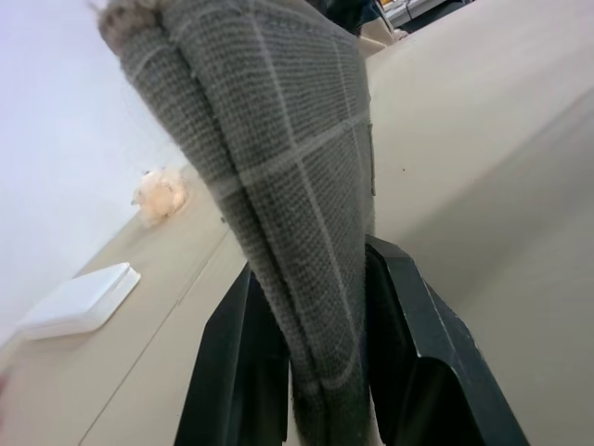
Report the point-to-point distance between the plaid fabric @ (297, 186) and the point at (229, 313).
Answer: 2.7 centimetres.
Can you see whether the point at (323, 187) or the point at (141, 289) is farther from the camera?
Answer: The point at (141, 289).
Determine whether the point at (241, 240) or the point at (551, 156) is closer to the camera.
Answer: The point at (241, 240).
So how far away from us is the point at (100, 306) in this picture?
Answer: 38.2 centimetres.
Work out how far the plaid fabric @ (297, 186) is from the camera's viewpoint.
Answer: 5.6 centimetres.
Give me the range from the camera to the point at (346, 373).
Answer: 6.1 centimetres.
